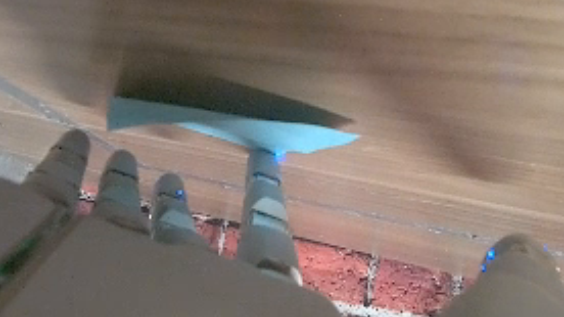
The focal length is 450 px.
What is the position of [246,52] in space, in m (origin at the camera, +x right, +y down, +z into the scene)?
(-0.010, -0.025, 0.115)

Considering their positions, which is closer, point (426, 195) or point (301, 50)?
point (301, 50)

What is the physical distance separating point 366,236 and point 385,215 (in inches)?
4.61

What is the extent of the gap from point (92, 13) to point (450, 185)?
0.147 meters

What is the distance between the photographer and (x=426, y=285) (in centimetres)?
55.1

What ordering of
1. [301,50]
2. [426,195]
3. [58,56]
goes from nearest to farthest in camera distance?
[301,50]
[58,56]
[426,195]

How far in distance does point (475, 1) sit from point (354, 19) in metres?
0.022

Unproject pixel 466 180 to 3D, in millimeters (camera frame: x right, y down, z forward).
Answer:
(69, 8, 180)

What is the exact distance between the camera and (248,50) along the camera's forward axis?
114 mm

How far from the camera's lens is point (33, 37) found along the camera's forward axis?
0.452 ft

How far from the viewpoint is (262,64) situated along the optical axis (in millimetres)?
120

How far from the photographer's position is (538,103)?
0.355 feet

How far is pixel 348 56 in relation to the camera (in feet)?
0.348

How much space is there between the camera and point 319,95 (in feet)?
0.433

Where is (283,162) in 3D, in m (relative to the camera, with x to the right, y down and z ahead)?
(0.000, 0.002, 0.216)

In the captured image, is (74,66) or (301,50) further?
(74,66)

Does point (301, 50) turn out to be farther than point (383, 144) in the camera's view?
No

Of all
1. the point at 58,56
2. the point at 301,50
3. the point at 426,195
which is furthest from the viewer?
the point at 426,195

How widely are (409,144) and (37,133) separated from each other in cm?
26.3

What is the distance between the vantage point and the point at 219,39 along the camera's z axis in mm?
112

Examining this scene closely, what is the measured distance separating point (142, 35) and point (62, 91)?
0.301 feet

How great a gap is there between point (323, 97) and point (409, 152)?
4.7 centimetres

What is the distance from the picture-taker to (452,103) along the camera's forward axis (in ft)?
0.385
